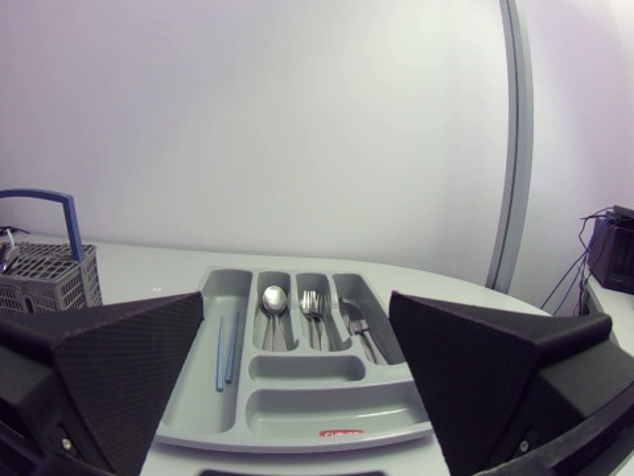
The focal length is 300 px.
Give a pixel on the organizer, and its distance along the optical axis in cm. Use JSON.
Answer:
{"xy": [284, 396], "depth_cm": 26.7}

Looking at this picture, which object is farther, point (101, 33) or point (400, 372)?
point (101, 33)

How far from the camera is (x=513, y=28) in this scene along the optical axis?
49.2 cm

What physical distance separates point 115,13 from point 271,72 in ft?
1.879

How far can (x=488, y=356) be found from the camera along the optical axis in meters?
0.053

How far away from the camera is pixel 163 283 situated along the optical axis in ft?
1.810

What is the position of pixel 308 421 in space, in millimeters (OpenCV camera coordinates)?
(-6, 187, 266)

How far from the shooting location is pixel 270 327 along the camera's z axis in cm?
43.6

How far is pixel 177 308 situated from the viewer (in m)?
0.078

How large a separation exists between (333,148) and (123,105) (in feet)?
2.022

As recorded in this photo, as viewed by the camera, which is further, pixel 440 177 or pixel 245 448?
pixel 440 177

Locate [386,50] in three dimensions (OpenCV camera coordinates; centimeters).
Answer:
(20.2, -51.8, 70.8)

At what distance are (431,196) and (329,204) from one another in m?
0.302

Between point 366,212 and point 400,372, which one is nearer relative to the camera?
point 400,372

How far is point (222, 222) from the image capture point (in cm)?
78.3

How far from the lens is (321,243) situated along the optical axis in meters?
0.826

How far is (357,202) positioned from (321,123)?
9.18 inches

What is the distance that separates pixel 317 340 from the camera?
0.416 m
